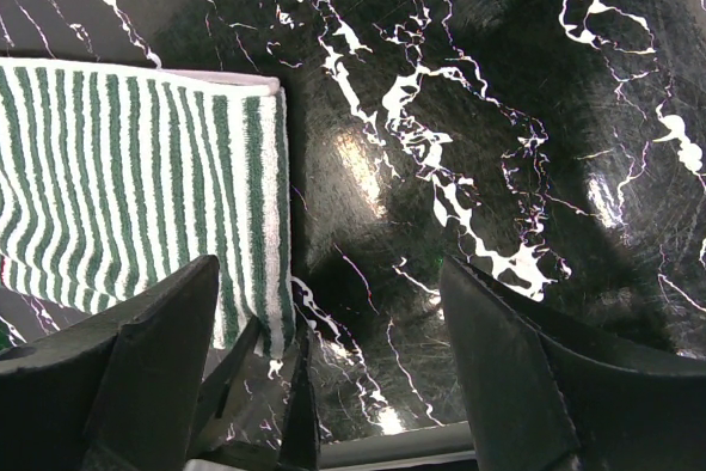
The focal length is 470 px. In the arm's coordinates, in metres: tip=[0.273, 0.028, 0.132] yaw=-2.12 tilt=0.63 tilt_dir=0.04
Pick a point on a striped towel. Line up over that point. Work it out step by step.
Striped towel: pixel (96, 176)
Going straight down, the gripper lands at: (414, 167)
Gap right in the picture ≈ -0.214 m
Gap up in the picture ≈ -0.021 m
Picture right, in the arm's axes = (cos(yaw), sin(yaw)) = (cos(-2.12), sin(-2.12)) = (-0.522, -0.853)
Picture up, in the arm's axes = (-sin(yaw), cos(yaw)) = (0.853, -0.522)
Move = gap right · picture right + gap up · picture up = -0.214 · (-0.522, -0.853) + (-0.021) · (0.853, -0.522) = (0.094, 0.194) m
Target = tip + move = (0.273, 0.028) + (0.094, 0.194) = (0.367, 0.222) m
Distance to move = √(0.094² + 0.194²) = 0.216 m
Already lined up (within 0.02 m)? 0.216 ≥ 0.02, so no
